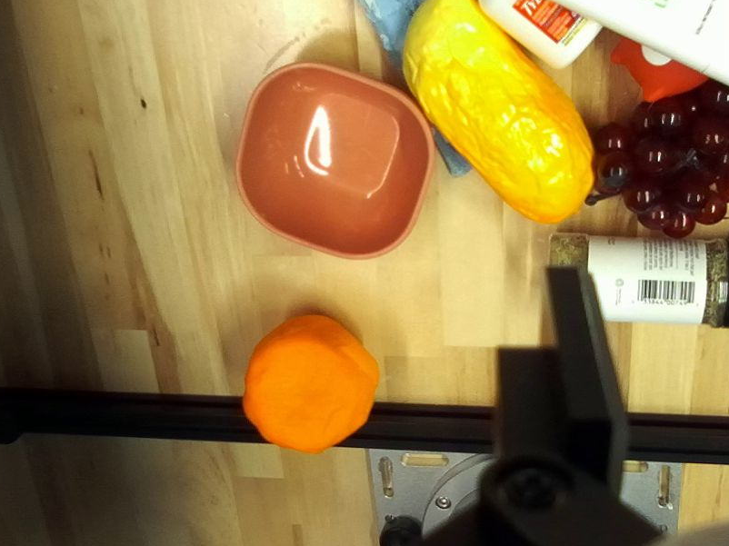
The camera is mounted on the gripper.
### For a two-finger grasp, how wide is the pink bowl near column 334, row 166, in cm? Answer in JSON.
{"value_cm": 9.5}

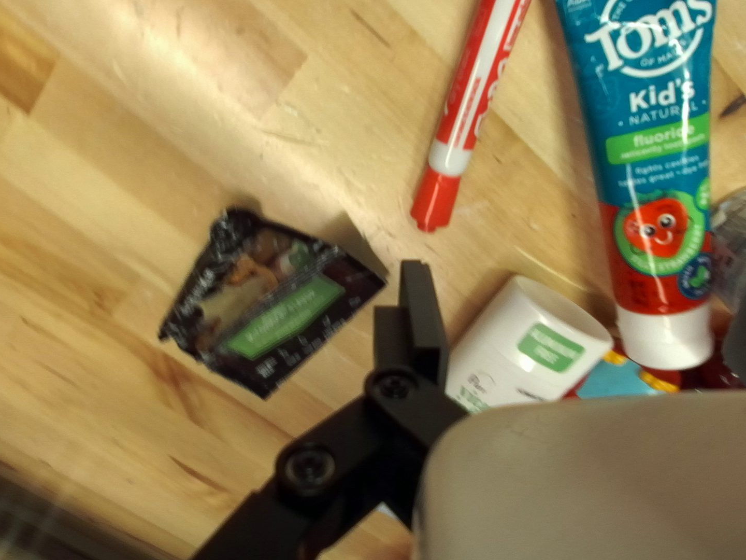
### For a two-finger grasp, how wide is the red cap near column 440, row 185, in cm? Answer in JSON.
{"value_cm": 1.7}

